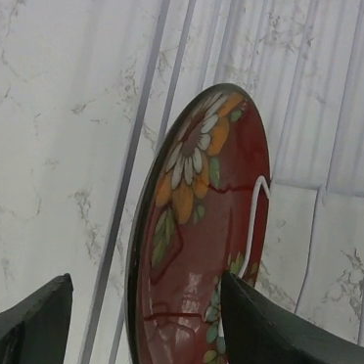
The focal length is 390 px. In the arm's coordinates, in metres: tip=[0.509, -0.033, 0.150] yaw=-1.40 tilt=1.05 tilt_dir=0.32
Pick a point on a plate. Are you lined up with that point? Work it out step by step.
Plate: at (208, 216)
Going straight down, the gripper lands at: (145, 284)
Error right in the picture ≈ 0.020 m
Error up in the picture ≈ 0.035 m
Picture right, in the arm's axes = (cos(yaw), sin(yaw)) = (cos(-1.40), sin(-1.40)) = (0.170, -0.985)
Picture up, in the arm's axes = (-sin(yaw), cos(yaw)) = (0.985, 0.170)
Move = error right × picture right + error up × picture up = 0.020 × (0.170, -0.985) + 0.035 × (0.985, 0.170) = (0.038, -0.014) m
Goal = tip + move = (0.509, -0.033) + (0.038, -0.014) = (0.547, -0.047) m
Length of the move = √(0.038² + (-0.014)²) = 0.040 m
Lined up (within 0.02 m)? 0.040 ≥ 0.02, so no
